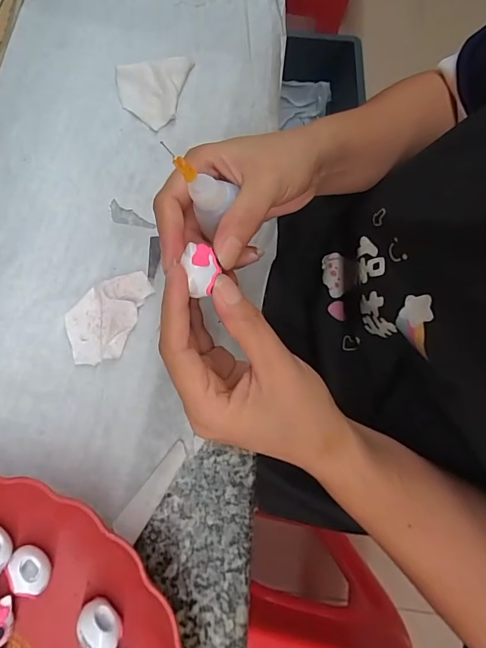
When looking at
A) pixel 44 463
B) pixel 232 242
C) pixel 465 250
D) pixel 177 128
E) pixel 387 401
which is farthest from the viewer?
pixel 387 401

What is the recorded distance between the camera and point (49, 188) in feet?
0.954

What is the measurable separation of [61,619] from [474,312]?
0.969ft

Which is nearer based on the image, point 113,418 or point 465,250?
point 465,250

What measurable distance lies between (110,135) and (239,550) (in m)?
0.315

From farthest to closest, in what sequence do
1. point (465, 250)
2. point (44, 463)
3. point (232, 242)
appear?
point (44, 463) > point (465, 250) > point (232, 242)

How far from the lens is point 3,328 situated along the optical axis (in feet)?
0.906

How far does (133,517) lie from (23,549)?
0.067 meters

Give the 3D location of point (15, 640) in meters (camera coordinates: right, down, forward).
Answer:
(-0.139, 0.179, 0.267)

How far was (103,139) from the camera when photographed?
0.305m

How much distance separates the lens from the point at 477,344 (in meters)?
0.245

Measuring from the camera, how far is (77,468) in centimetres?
28.0

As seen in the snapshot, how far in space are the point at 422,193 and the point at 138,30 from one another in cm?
28.6

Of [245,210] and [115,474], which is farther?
[115,474]

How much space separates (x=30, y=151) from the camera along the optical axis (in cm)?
29.2

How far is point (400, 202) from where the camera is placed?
278 mm

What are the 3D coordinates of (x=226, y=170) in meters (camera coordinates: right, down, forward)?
(-0.010, -0.087, 0.211)

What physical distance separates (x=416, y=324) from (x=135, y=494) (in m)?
0.205

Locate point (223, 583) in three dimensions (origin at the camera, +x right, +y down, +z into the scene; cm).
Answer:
(-1.9, 15.0, 29.5)

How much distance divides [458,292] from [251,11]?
0.318 m

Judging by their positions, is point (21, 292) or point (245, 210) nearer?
point (245, 210)

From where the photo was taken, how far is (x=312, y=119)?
1.065m

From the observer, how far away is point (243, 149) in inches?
8.50
